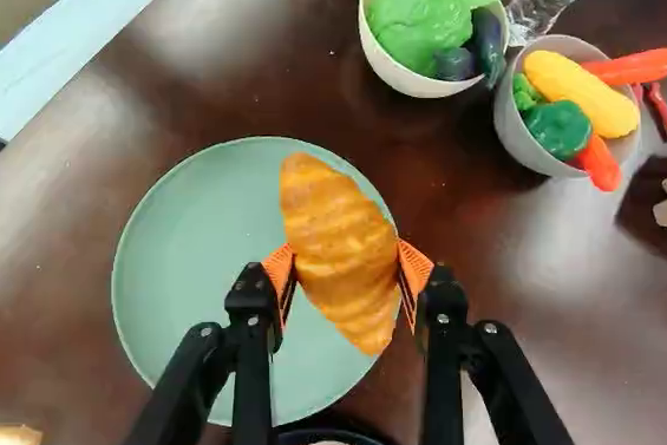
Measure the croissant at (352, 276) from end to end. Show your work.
True span ≈ 13.0 cm
Endpoints: (319, 161), (375, 354)
Apparent span = √((375 - 319)² + (354 - 161)²) = 201 px
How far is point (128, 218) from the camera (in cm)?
26.6
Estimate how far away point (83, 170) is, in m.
0.268
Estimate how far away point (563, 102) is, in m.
0.294
